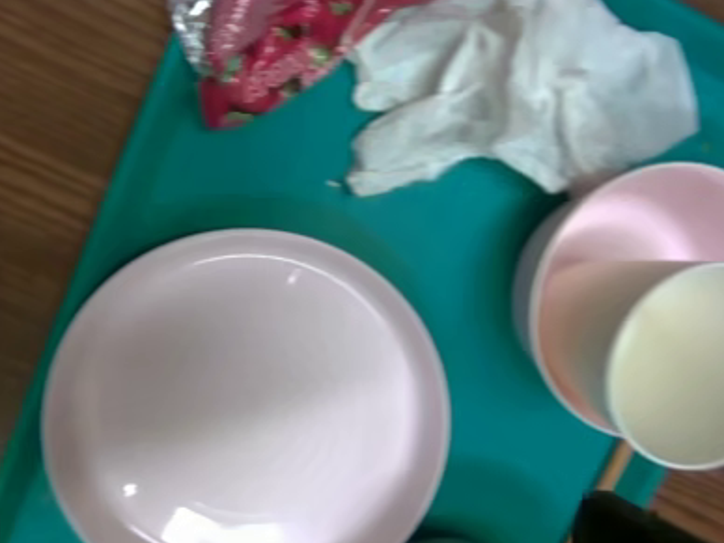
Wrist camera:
[request] Going by the picture, should the pale pink plate near x=249, y=398 be shifted left or right to make it more off-centre?
[reply] left
[request] Mirror this picture across its horizontal midline: is the white napkin near x=510, y=75 now left or right of centre?
[reply] right
